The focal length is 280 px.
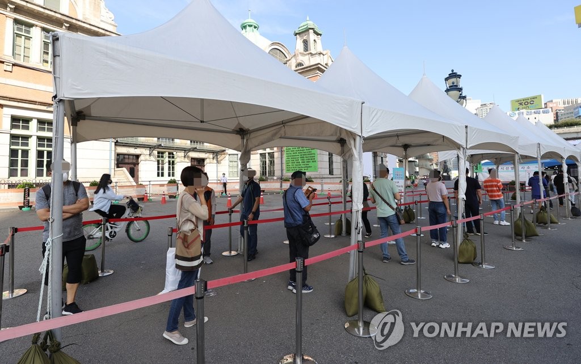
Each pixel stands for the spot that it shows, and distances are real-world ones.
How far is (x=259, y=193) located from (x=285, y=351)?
11.8ft

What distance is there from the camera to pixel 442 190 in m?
6.76

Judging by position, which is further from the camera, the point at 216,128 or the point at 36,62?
the point at 36,62

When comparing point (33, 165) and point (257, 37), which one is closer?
point (33, 165)

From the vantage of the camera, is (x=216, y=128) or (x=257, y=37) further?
(x=257, y=37)

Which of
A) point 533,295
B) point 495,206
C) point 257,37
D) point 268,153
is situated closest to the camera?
point 533,295

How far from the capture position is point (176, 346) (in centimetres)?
299

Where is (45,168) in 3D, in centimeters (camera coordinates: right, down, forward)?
(-1582, -86, 1794)

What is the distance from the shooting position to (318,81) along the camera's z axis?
6582mm

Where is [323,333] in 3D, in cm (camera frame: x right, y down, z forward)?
(38, 176, 322)

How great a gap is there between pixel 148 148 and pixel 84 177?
10.7 meters

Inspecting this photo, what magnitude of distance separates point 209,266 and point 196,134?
3300 mm

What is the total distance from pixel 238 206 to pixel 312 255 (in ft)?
33.5

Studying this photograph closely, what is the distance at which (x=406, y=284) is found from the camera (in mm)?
4605

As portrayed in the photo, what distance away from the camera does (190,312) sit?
10.9 feet

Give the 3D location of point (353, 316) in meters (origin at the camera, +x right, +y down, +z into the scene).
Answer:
(0.82, 1.75, 3.61)

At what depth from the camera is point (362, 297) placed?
132 inches

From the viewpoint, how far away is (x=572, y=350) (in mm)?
2846

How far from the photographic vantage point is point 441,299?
4082mm

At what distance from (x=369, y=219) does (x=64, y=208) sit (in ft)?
33.4

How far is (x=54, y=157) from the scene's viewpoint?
8.42ft

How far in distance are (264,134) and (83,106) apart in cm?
344

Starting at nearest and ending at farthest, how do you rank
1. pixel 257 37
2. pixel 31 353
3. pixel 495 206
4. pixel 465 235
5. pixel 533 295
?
pixel 31 353, pixel 533 295, pixel 465 235, pixel 495 206, pixel 257 37
